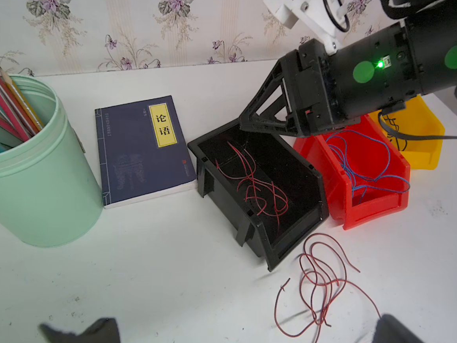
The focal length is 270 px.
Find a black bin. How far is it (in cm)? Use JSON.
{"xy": [284, 167], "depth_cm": 39.3}
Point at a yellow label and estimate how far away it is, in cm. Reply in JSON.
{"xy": [160, 114], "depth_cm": 46.1}
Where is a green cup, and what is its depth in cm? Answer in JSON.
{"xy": [34, 185], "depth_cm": 24.6}
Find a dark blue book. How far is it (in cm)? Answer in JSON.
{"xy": [147, 167], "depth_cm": 39.8}
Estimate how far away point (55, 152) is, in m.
0.25
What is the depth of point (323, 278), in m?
0.35
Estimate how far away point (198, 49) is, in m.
0.59
